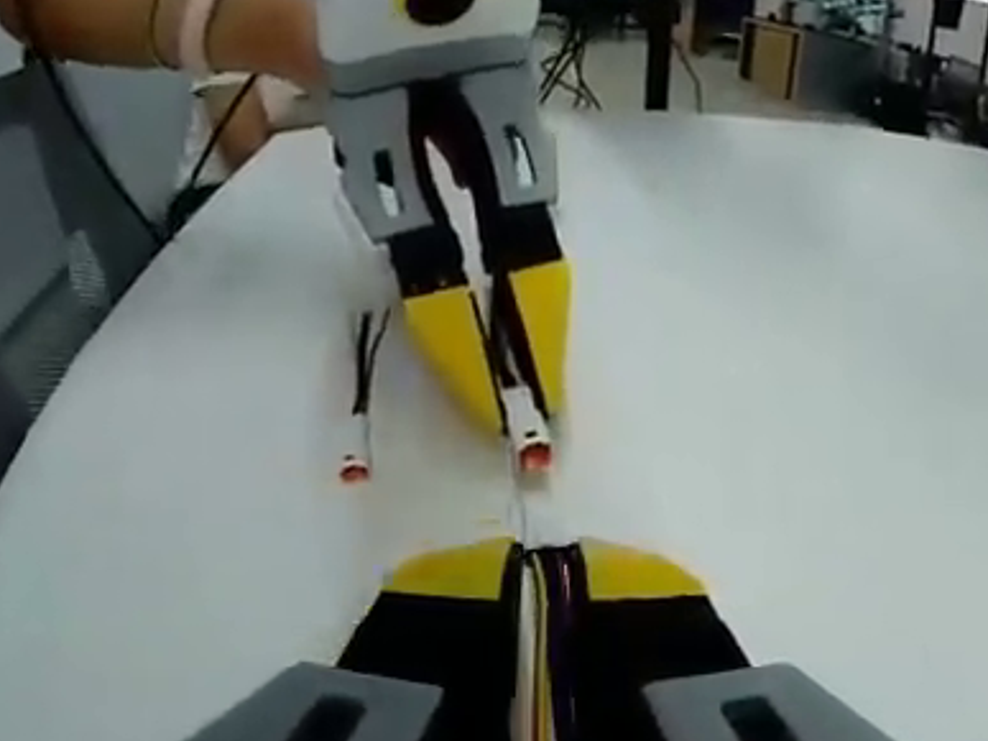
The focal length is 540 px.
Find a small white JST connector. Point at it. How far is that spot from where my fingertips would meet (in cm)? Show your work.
Where the fingertips would meet: at (579, 526), depth: about 12.8 cm
Small white JST connector: at (524, 425), depth: about 16.7 cm
Forward = object depth - fingertip depth = 16.7 - 12.8 = 3.9 cm
Right of the fingertips: about -1.4 cm
Down from the fingertips: about -1.8 cm
Distance = sqrt(forward^2 + right^2 + down^2) = sqrt(3.9^2 + (-1.4)^2 + (-1.8)^2) = 4.5 cm
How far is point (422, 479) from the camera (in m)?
0.17
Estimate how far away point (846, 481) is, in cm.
16.7
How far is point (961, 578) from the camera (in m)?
0.12
